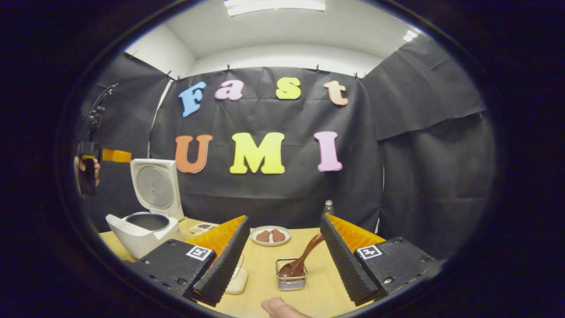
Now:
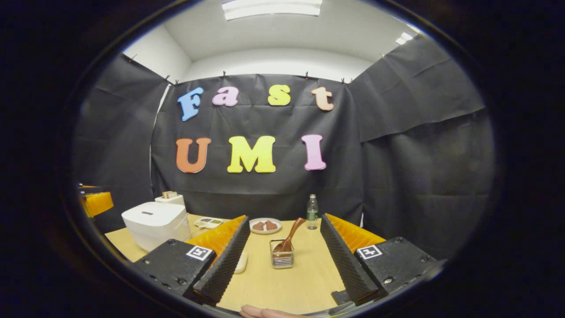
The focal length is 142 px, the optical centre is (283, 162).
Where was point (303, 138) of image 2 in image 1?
[315, 135]
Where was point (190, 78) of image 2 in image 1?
[193, 74]
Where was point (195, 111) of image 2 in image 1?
[197, 106]
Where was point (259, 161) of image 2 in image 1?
[266, 161]
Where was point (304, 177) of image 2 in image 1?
[317, 180]
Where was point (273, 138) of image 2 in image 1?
[281, 135]
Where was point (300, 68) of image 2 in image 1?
[310, 62]
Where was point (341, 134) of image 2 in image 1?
[358, 131]
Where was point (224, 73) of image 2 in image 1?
[228, 67]
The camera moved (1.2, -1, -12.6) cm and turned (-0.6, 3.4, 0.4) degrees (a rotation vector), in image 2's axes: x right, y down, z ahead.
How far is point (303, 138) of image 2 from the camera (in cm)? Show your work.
Same point in image 1: (315, 135)
Lens distortion: small
Corrected for the turn = (315, 135) rotated by (0.6, -3.4, -0.4) degrees = (306, 134)
Disparity in y = 134 - 138 = -4 px, too small to triangulate
Estimated depth: about 103.8 cm
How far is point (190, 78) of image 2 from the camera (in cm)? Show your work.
Same point in image 1: (193, 74)
Lens distortion: too large to triangulate
Estimated depth: about 93.4 cm
